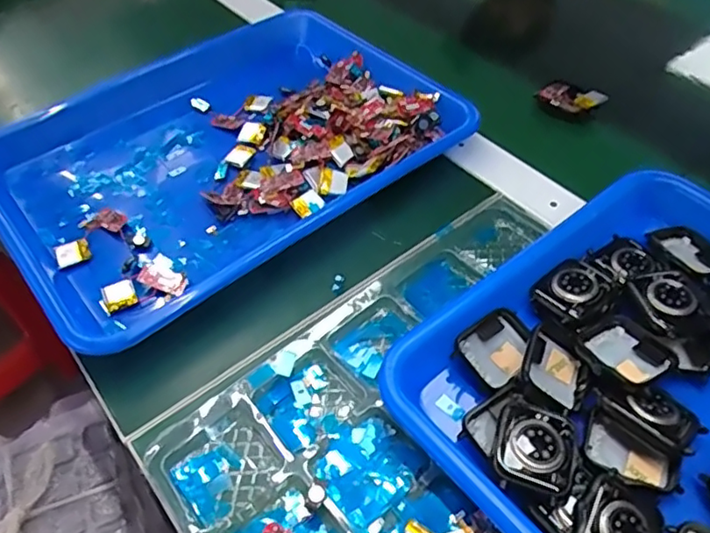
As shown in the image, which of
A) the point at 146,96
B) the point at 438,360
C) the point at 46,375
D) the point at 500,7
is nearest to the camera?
the point at 438,360

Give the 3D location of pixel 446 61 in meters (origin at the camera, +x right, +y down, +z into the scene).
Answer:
(0.238, -0.531, 1.529)

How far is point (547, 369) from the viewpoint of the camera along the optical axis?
0.304 m

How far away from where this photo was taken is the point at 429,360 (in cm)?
30.3

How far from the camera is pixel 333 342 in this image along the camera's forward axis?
343mm

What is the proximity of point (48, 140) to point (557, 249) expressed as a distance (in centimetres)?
40.6

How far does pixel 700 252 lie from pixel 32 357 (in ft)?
4.124

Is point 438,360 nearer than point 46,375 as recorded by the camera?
Yes

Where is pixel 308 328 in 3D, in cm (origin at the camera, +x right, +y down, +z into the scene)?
(-2.7, 3.6, 34.4)

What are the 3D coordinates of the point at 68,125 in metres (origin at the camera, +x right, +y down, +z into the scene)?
(-0.237, -0.116, 0.488)

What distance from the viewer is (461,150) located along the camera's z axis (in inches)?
17.87

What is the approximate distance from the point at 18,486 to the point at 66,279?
0.602m

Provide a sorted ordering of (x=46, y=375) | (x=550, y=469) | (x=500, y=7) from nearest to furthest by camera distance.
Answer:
(x=550, y=469)
(x=46, y=375)
(x=500, y=7)

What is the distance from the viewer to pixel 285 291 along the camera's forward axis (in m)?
0.390

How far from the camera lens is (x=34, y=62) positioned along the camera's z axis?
594 mm

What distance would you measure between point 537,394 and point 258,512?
14.7 centimetres

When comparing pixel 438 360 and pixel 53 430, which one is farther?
pixel 53 430

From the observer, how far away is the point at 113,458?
2.791 feet

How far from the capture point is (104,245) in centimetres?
40.6

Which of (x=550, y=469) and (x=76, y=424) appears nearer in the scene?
(x=550, y=469)

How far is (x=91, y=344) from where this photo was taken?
0.325 m

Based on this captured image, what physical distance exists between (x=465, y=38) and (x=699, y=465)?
1.376 m

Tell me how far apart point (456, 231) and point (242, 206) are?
5.81 inches
